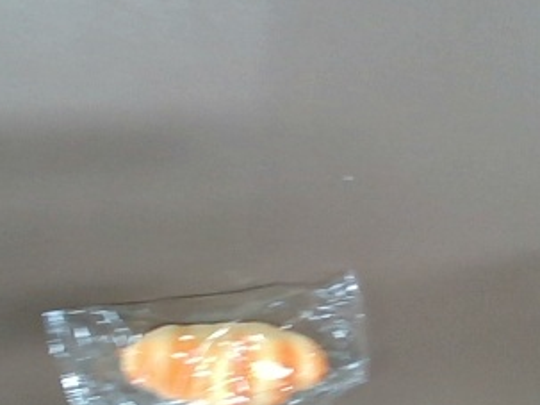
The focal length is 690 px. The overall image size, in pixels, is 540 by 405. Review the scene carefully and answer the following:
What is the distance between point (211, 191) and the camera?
44.6 centimetres

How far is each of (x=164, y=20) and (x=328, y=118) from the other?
12.1 centimetres

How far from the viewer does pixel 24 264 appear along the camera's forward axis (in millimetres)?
422

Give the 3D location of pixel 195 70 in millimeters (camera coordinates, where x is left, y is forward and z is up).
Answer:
(46, 427, 80)

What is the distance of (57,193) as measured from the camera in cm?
41.9

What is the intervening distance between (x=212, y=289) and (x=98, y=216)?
9.2 cm

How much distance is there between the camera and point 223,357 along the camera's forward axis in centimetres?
45.1

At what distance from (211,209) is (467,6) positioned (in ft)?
0.68

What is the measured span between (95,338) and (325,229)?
171mm

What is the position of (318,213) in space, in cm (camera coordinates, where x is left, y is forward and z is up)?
(-3.1, 47.1, -0.8)

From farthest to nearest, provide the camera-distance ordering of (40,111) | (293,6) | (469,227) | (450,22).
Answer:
(469,227) → (450,22) → (293,6) → (40,111)

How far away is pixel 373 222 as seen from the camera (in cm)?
48.4

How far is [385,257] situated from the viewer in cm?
49.2

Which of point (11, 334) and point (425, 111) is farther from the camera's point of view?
point (425, 111)

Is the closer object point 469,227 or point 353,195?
point 353,195

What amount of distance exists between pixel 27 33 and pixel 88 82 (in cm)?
4.4

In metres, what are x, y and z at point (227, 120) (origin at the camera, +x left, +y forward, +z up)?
(0.028, 0.439, 0.051)

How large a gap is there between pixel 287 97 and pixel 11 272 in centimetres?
20.7

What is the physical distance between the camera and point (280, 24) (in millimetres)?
436

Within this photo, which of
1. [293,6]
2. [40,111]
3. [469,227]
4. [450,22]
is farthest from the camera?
[469,227]

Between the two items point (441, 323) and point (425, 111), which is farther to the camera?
point (441, 323)

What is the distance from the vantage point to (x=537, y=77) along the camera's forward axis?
493mm

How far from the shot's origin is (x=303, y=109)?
45.2 centimetres
